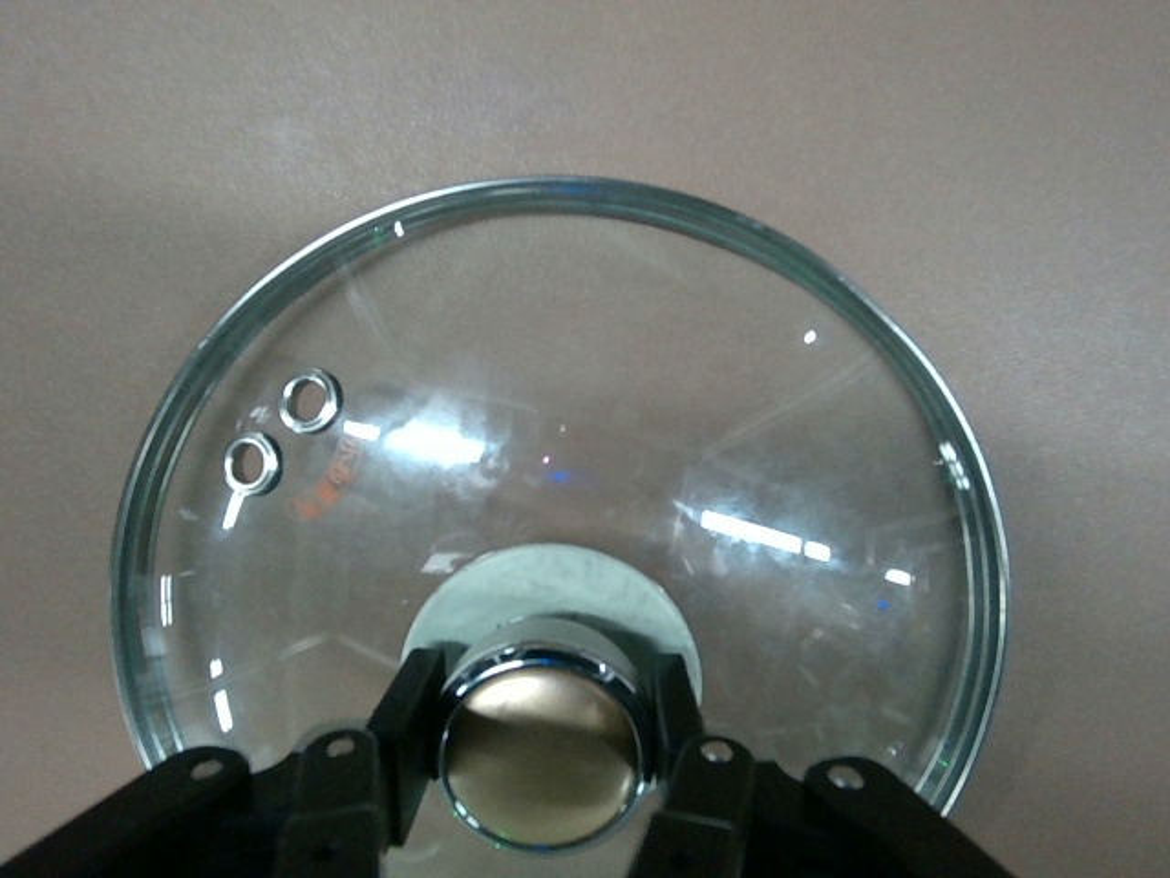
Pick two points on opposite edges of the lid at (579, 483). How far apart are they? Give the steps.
Real span ≈ 23.1 cm
Edge pixels: (137, 458), (995, 507)
Apparent span = √((995 - 137)² + (507 - 458)²) = 859 px
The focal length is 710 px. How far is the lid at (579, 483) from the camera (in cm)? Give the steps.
Depth = focal length · real span / apparent span = 710 · 23.1 / 859 = 19.1 cm
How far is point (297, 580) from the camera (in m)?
0.201
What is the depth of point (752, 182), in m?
0.182
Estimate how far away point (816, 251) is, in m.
0.185
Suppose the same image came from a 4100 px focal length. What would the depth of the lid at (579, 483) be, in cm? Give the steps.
Depth = focal length · real span / apparent span = 4100 · 23.1 / 859 = 110.3 cm
